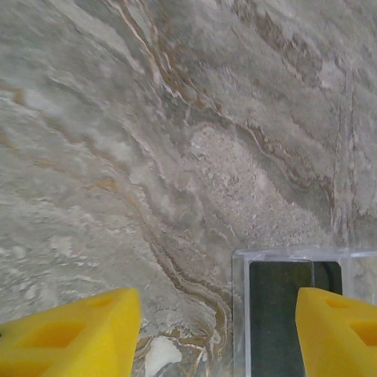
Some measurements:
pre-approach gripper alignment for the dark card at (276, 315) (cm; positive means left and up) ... (-3.8, -8.3)
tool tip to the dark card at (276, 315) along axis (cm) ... 7.1
